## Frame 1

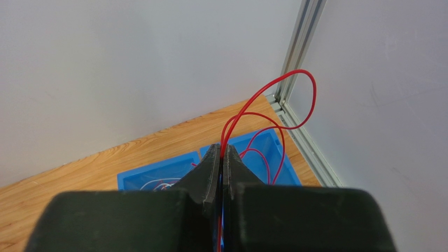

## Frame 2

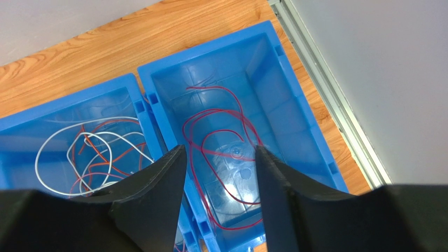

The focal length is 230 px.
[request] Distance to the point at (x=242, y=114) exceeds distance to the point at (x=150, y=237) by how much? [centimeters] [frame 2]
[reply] 26.3 cm.
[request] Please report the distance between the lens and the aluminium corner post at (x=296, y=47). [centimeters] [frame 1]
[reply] 48.7 cm.
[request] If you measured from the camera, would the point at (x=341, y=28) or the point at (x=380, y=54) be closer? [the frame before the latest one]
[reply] The point at (x=380, y=54).
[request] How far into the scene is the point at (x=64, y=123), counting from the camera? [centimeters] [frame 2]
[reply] 24.7 cm.
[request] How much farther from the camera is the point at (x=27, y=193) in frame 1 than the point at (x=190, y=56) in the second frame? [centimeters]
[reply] 27.4 cm.
